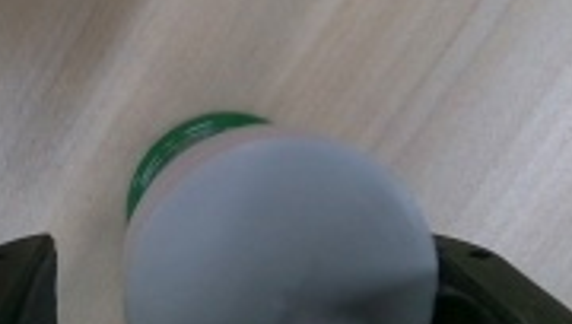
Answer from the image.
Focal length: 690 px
Out of the point at (557, 61) and the point at (468, 258), closest to the camera is the point at (468, 258).
The camera sees the point at (84, 236) at a depth of 13.3cm.
In camera coordinates, the point at (335, 55) has a depth of 14.1cm.
From the point at (338, 131) to the point at (557, 61) it is 4.6cm.
Of the point at (389, 214) and the point at (338, 131), the more remote from the camera is the point at (338, 131).
From the viewpoint of this photo, the point at (233, 20) is 13.5cm away.
